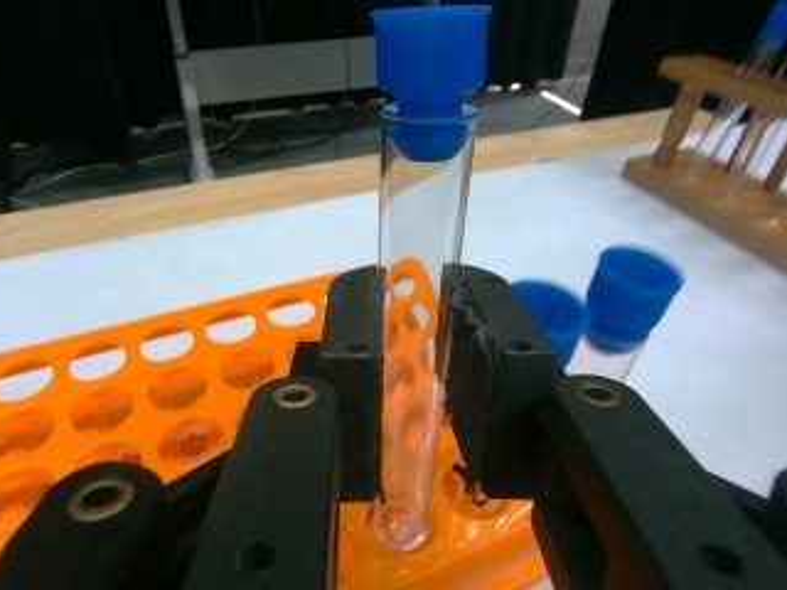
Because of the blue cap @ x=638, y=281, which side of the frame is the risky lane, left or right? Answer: Right.
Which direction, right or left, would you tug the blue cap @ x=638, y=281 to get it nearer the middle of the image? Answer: Left.
